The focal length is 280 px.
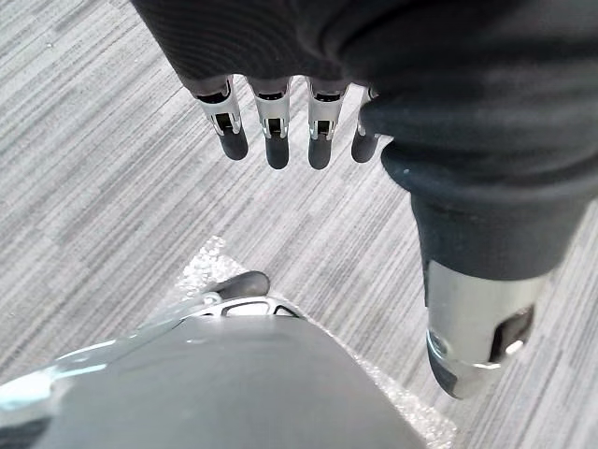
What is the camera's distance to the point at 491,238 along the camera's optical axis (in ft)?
0.20

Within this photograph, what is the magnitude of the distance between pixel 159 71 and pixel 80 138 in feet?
0.67

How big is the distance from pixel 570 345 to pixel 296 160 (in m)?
0.74

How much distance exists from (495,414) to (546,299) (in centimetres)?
27.6

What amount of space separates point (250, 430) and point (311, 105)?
0.17 m

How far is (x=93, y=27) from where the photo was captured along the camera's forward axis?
0.58m

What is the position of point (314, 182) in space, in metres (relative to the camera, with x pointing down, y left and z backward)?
(-0.105, -0.016, -0.590)

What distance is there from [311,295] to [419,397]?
29.3cm

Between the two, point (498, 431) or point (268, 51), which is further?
point (498, 431)

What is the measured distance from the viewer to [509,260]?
0.211 feet

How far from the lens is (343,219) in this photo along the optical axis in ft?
1.93

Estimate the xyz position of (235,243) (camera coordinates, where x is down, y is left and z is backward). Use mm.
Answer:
(21, 137, -545)

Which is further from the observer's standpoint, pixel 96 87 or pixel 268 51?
pixel 96 87

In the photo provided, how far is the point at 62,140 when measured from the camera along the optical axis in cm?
54.0

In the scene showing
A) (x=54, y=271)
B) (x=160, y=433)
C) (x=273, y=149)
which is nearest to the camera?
(x=160, y=433)

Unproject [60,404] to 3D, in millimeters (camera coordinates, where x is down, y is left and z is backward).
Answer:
(111, 160, -182)

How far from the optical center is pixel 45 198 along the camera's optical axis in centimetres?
51.8

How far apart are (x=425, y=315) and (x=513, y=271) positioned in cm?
57.9

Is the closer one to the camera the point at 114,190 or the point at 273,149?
the point at 273,149

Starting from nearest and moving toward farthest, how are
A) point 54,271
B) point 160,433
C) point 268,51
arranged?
point 268,51
point 160,433
point 54,271

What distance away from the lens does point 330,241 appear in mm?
576

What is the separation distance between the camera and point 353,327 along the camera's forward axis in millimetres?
556

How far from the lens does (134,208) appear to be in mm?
533
